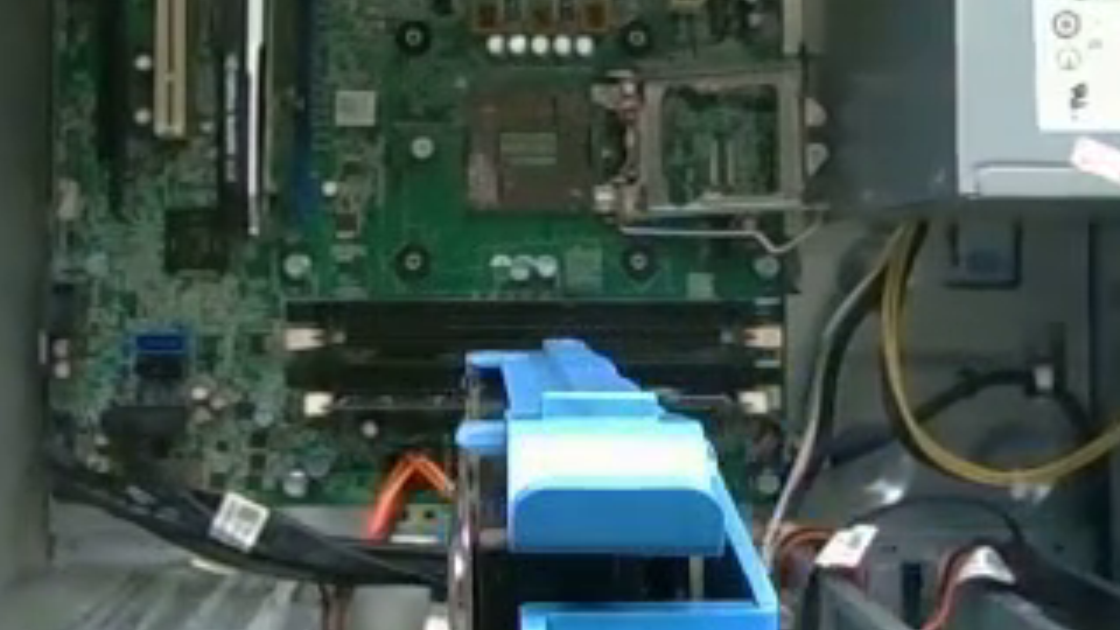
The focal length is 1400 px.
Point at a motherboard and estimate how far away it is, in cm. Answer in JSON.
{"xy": [411, 103], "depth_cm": 46.5}
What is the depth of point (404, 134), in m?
0.46
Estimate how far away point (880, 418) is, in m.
0.47
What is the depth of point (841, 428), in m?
0.47
